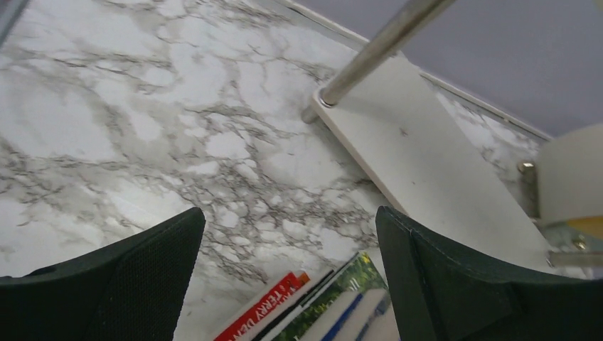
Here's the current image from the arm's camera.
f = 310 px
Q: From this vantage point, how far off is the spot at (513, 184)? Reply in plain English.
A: Close to 64.7 cm.
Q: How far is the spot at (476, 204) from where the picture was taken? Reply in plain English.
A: 49.1 cm, roughly.
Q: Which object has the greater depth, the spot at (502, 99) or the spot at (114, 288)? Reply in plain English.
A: The spot at (502, 99) is deeper.
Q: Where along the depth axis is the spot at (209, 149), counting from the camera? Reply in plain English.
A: Roughly 40.6 cm.
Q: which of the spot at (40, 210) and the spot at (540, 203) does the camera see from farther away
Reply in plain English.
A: The more distant is the spot at (540, 203).
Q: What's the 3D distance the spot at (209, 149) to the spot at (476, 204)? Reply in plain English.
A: Approximately 41.7 cm.
